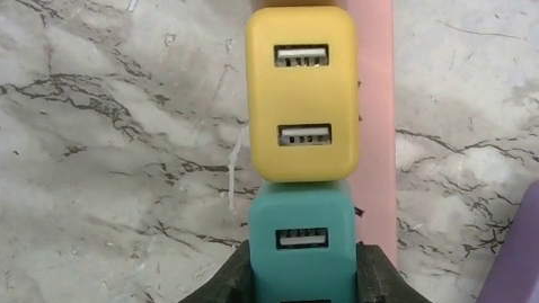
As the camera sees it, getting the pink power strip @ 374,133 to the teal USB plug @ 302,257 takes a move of 2.1cm to the left, 3.5cm down and 4.5cm back.
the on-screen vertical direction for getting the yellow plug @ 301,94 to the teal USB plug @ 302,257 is down
